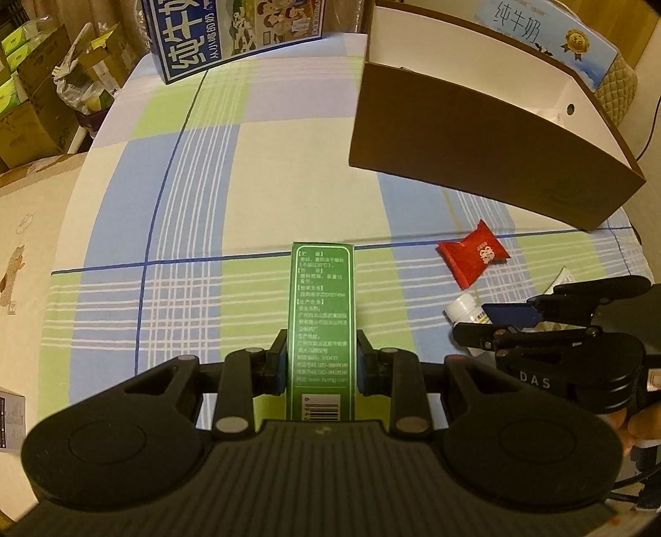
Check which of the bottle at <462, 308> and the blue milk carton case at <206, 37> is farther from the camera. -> The blue milk carton case lies farther out.
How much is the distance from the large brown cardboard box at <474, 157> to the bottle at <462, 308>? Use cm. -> Close to 14.1 centimetres.
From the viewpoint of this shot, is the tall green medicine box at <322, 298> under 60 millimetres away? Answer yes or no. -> no
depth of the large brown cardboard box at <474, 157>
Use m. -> Its depth is about 0.250 metres.
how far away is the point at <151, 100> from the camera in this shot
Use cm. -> The point at <151, 100> sits about 34.0 centimetres away.
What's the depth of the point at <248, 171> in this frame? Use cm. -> I'd say 28.8 centimetres.
